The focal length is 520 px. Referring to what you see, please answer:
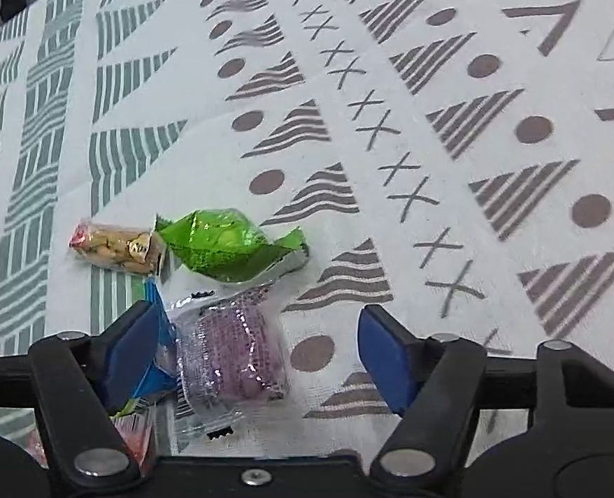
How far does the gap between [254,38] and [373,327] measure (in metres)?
0.241

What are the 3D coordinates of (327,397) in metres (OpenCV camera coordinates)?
(0.008, 0.054, 0.186)

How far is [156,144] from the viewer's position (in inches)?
11.53

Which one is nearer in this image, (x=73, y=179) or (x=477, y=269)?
(x=477, y=269)

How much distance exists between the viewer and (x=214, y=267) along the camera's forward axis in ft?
0.666

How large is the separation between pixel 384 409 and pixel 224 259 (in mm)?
82

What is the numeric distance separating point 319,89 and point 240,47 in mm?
73

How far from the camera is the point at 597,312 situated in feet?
0.532

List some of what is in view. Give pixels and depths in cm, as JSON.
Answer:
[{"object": "green packet", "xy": [228, 248], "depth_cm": 19.7}, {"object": "cloth", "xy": [452, 77], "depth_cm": 23.8}, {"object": "peanut packet", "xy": [119, 251], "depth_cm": 24.1}, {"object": "purple packet", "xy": [235, 356], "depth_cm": 18.7}]

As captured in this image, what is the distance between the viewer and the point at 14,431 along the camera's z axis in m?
0.221

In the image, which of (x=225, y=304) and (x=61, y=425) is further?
(x=225, y=304)

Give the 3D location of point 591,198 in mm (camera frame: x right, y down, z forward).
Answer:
(112, -16, 182)

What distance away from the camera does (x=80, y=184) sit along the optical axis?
0.302m

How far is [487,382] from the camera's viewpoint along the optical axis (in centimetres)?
8.9

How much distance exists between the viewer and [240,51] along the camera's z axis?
11.97 inches

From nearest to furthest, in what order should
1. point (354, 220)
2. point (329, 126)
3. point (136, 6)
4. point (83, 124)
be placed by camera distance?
point (354, 220), point (329, 126), point (83, 124), point (136, 6)

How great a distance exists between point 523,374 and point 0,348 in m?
0.274

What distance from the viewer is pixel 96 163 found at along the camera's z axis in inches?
11.98
